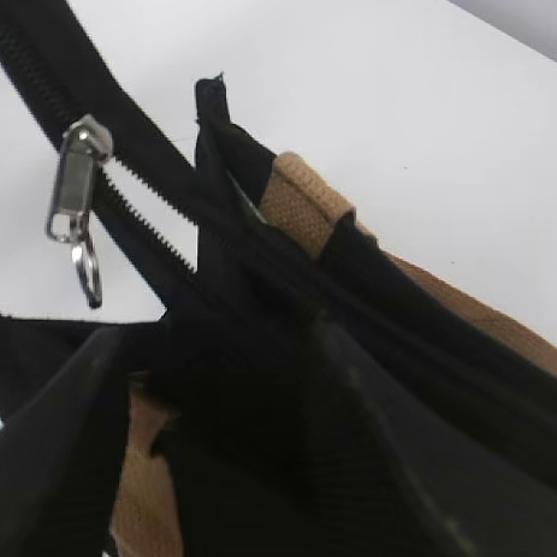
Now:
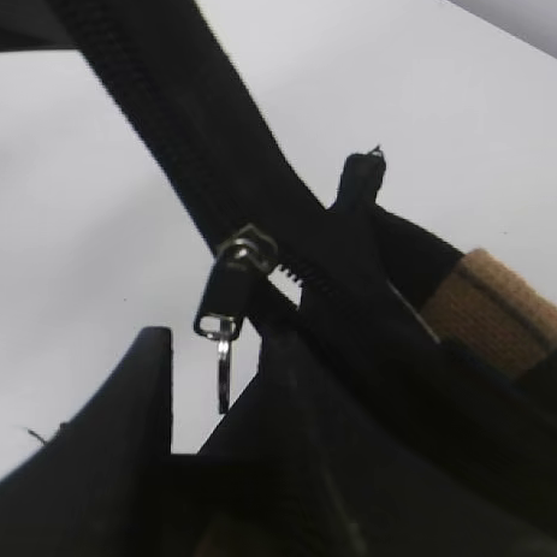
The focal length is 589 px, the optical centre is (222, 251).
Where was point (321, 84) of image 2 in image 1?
[249, 37]
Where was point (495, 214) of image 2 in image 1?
[397, 154]
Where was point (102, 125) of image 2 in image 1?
hidden
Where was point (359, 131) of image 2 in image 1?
[281, 80]
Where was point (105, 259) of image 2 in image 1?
[46, 199]
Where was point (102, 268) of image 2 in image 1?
[44, 208]
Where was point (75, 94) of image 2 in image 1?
hidden
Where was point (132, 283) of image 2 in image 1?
hidden
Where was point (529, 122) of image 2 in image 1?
[434, 70]
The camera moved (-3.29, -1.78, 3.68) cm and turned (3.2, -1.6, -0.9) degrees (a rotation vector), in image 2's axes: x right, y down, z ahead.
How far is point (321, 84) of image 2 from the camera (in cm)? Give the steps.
Same point in image 1: (249, 37)
Lens distortion: small
Without the rotation = (249, 37) rotated by (-3.2, 1.6, 0.9) degrees = (268, 74)
Disparity in x = 268 - 321 = -53 px
Pixels from centre = 268 - 222 = 46 px
Depth = (focal length * move right - pixels from centre * move ahead) / disparity = (589 * (-3.29) - 46 * 3.68) / (-53) = (-1937.81 - 169.28) / (-53) = -2107.09 / (-53) = 39.8 cm
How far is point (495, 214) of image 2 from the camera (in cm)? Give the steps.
Same point in image 1: (397, 154)
Lens distortion: small
Without the rotation = (397, 154) rotated by (-3.2, 1.6, 0.9) degrees = (415, 190)
Disparity in x = 415 - 495 = -80 px
Pixels from centre = 415 - 222 = 193 px
Depth = (focal length * move right - pixels from centre * move ahead) / disparity = (589 * (-3.29) - 193 * 3.68) / (-80) = (-1937.81 - 710.24) / (-80) = -2648.05 / (-80) = 33.1 cm
